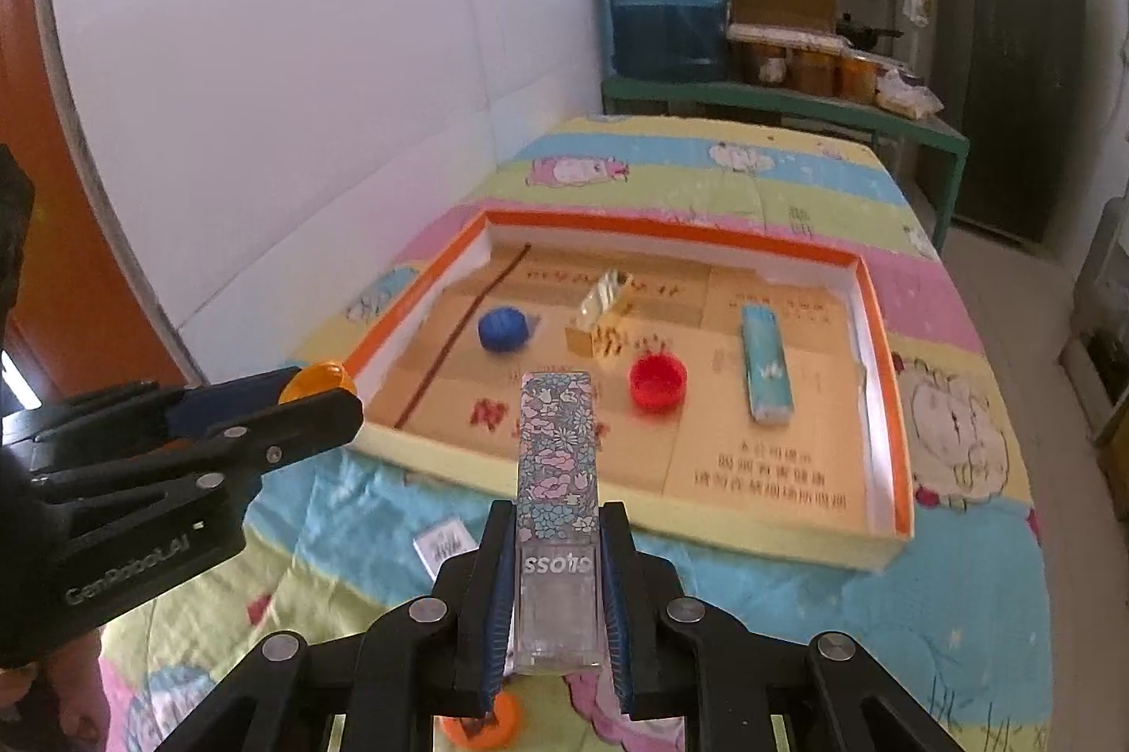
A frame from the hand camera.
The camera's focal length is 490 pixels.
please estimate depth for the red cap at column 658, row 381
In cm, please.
26.5 centimetres
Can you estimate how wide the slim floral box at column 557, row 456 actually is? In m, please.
0.019 metres
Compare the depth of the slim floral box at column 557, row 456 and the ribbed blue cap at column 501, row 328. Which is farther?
the ribbed blue cap
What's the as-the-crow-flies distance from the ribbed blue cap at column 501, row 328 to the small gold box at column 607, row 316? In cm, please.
6.7 centimetres
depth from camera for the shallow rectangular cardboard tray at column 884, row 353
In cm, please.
23.2 centimetres
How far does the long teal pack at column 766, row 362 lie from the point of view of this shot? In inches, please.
10.0 inches
